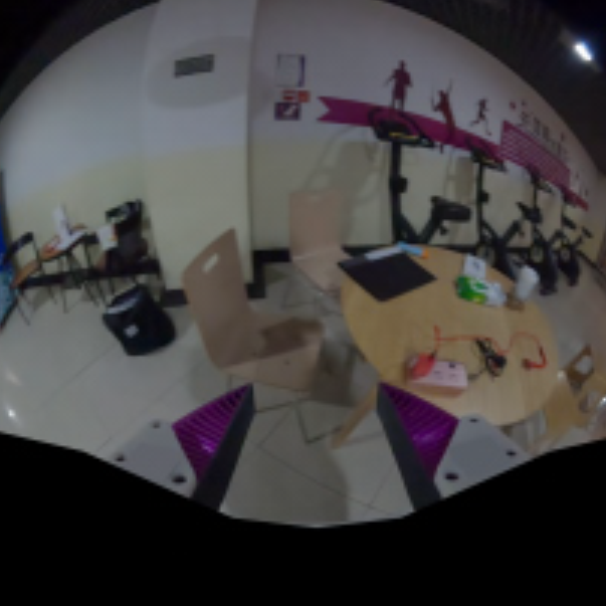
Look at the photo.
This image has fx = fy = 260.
- Give a pixel on a cluttered tabletop, and its distance along the optical axis in m. Answer "absent" if you can't see it.
- 477,345, 0.7 m
- Guess how far point 239,206 is from the lens. Measure in m. Round it. Reply in plain English.
- 1.6 m from the camera.
- Give me the range from the camera to the dark chair at 131,248. Measure in m. Round it. Reply in plain English. Answer "absent" if you can't see it.
- Approximately 1.5 m.
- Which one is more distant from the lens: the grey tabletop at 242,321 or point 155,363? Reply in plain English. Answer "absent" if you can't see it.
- absent
